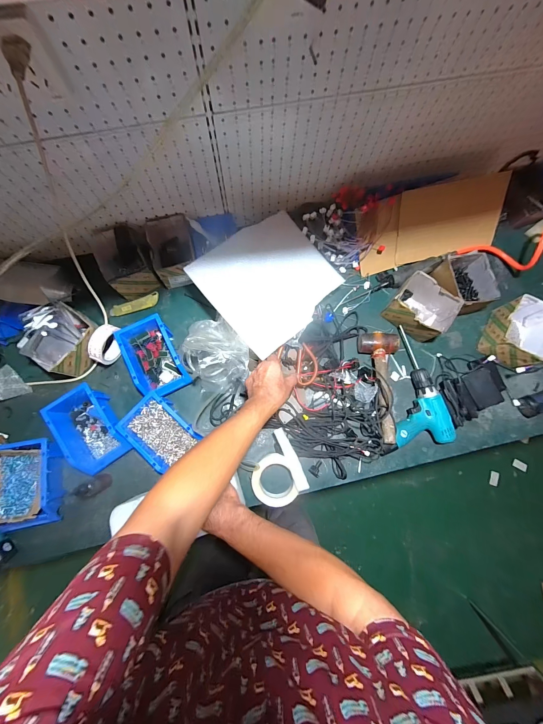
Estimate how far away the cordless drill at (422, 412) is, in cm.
68.5
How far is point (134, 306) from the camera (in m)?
0.732
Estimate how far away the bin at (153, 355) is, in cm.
68.8
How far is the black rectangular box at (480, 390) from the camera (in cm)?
71.2
